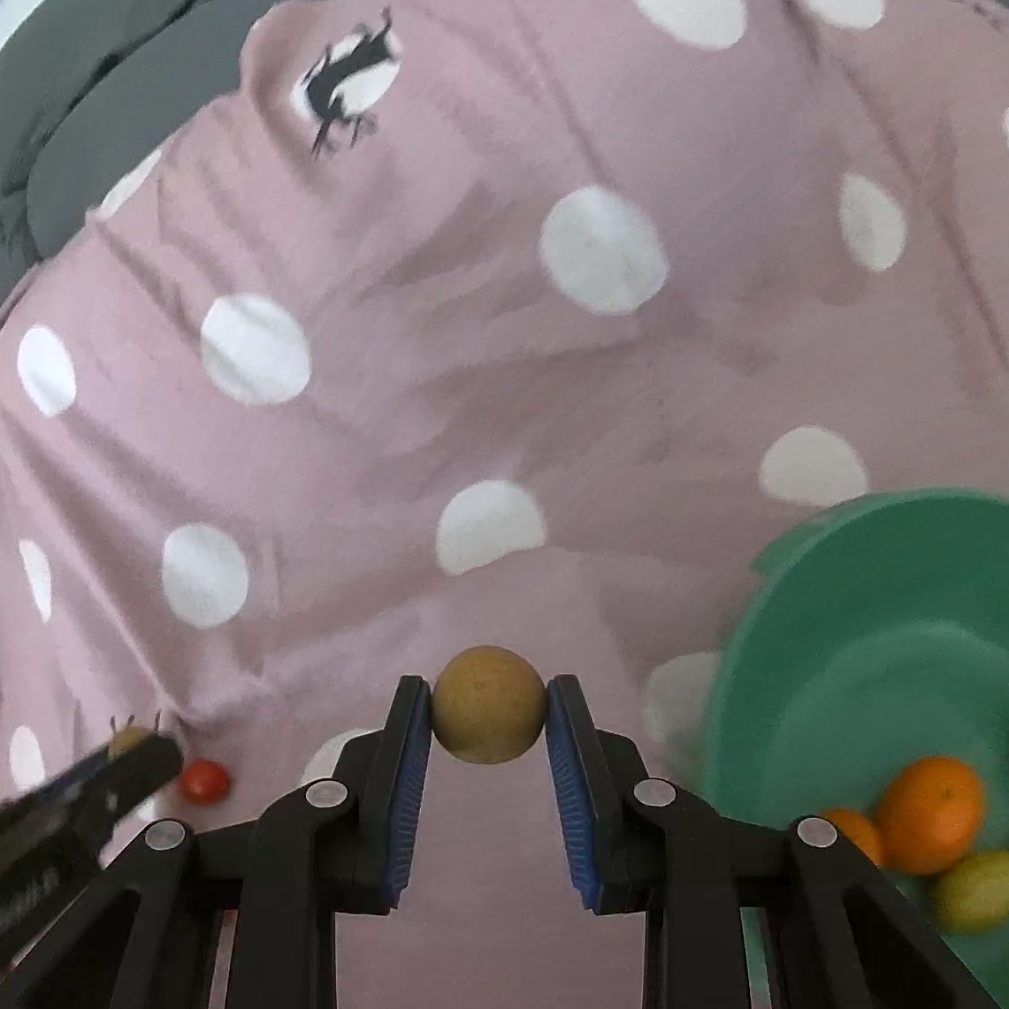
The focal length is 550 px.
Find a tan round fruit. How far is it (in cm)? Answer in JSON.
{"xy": [489, 696], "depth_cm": 11.3}
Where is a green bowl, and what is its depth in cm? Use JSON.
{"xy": [916, 624], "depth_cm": 19.0}
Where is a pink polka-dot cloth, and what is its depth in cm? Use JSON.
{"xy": [543, 277], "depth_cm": 25.8}
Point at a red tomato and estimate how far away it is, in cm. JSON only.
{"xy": [204, 780], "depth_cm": 27.7}
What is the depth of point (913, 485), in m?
0.254
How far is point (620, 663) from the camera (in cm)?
22.2
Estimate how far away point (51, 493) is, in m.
0.312
